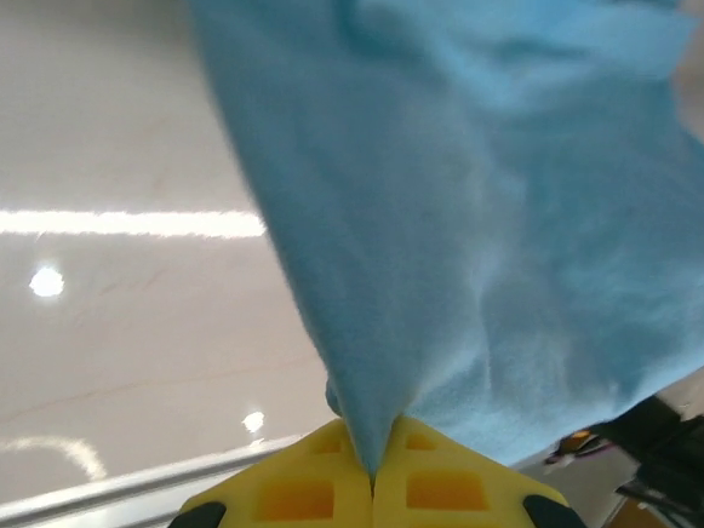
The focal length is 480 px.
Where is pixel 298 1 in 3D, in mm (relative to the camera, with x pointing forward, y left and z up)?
(156, 17, 85)

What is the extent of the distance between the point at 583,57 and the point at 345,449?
227mm

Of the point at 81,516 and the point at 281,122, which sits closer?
the point at 281,122

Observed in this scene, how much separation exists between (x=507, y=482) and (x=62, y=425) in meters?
0.20

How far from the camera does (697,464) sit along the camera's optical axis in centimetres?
36.5

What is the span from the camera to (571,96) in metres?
0.23

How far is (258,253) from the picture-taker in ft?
0.66

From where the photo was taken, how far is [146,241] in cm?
17.6

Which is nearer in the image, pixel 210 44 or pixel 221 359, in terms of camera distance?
pixel 210 44

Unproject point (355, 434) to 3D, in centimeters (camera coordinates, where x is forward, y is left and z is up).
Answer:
(8.3, -0.1, -3.0)

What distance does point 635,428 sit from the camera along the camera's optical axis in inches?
16.05

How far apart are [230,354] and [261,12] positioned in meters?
0.14

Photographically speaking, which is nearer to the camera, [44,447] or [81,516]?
[44,447]

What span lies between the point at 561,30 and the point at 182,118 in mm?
169

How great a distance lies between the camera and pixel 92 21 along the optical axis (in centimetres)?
13.7

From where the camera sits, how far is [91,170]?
0.16 meters

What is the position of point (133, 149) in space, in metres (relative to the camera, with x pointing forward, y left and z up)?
(0.159, 0.072, 0.038)

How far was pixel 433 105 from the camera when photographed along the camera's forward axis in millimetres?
191

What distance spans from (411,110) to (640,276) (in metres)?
0.14

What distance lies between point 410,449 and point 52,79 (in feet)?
0.46

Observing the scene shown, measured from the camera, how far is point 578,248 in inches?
8.81

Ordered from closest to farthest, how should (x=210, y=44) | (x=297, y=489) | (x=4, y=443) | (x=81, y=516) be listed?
(x=297, y=489) < (x=210, y=44) < (x=4, y=443) < (x=81, y=516)

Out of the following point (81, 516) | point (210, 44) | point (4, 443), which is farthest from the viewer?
point (81, 516)
